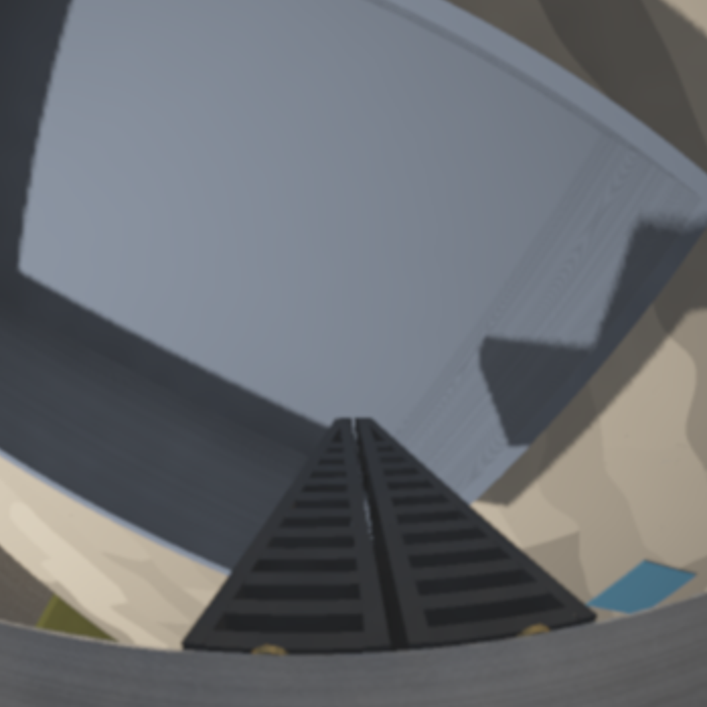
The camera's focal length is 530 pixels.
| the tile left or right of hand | right |
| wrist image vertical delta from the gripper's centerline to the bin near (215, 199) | up by 72 millimeters |
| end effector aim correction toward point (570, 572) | right by 159 millimeters, then down by 164 millimeters |
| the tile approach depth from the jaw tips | 95 millimeters |
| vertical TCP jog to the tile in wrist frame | down by 189 millimeters |
